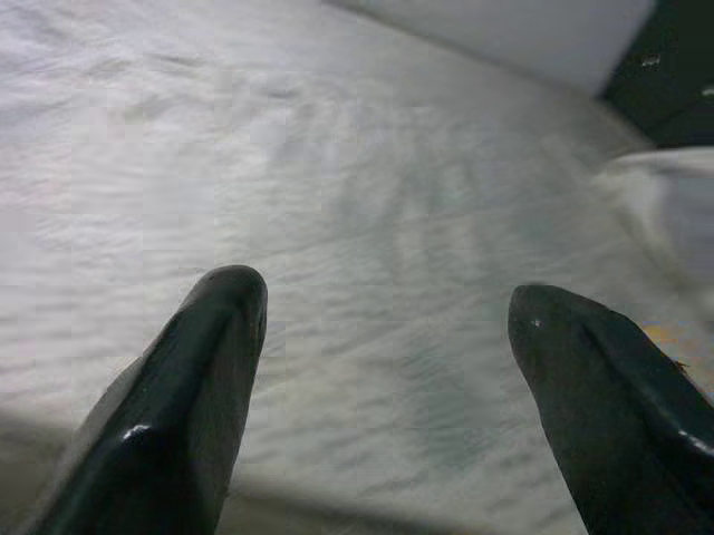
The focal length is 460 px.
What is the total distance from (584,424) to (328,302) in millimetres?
266

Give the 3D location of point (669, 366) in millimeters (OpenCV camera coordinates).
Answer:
(45, 15, 66)

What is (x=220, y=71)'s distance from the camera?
2.008ft

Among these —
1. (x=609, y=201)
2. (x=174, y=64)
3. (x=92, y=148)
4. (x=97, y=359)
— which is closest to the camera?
(x=97, y=359)

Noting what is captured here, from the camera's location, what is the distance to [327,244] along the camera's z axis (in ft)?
1.272

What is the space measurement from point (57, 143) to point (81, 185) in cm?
6.7

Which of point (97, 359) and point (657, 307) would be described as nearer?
point (97, 359)

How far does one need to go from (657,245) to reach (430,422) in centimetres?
51.2

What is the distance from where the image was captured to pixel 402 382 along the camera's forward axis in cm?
29.7

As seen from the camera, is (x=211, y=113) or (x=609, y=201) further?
(x=609, y=201)

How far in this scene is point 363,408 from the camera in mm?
272

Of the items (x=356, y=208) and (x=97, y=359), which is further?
(x=356, y=208)

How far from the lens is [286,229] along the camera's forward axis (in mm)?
386

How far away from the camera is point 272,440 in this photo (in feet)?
0.787

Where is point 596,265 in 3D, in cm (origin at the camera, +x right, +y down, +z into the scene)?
(28.0, 0.0, 53.6)

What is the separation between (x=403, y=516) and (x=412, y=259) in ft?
0.747

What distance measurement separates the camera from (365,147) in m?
0.569

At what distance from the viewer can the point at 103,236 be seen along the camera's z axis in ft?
1.030

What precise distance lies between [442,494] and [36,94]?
0.501 m

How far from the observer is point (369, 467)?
0.805 feet

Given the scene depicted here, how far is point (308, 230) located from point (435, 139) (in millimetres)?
361

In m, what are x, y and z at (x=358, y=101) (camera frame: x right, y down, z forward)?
(-0.007, -0.255, 0.696)

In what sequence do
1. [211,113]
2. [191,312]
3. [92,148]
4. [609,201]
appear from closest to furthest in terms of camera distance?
[191,312] < [92,148] < [211,113] < [609,201]
